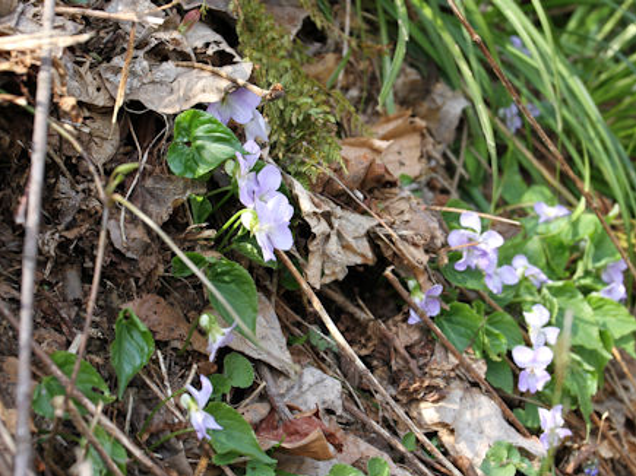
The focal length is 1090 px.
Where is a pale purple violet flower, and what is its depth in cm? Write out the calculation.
Position in the image: (271, 225)
Endpoints: (269, 199), (272, 260)
Size in pixels = √((272 - 269)² + (260 - 199)²) = 61 px
Actual size ≈ 2.0 cm
Distance = focal length · actual size / size in pixels = 1090 · 2.0 / 61 = 35.7 cm
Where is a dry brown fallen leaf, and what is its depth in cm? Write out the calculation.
Position in the image: (471, 424)
Endpoints: (417, 403), (544, 451)
Size in pixels = √((544 - 417)² + (451 - 403)²) = 136 px
Actual size ≈ 5.1 cm
Distance = focal length · actual size / size in pixels = 1090 · 5.1 / 136 = 40.9 cm
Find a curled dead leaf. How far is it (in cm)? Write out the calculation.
Position in the image: (332, 237)
Endpoints: (291, 178), (347, 272)
Size in pixels = √((347 - 291)² + (272 - 178)²) = 109 px
Actual size ≈ 3.9 cm
Distance = focal length · actual size / size in pixels = 1090 · 3.9 / 109 = 39.0 cm
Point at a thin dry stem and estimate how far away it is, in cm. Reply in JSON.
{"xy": [364, 370], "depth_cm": 38.1}
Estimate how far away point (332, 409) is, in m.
0.377
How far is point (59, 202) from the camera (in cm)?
35.2
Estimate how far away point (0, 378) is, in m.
0.319
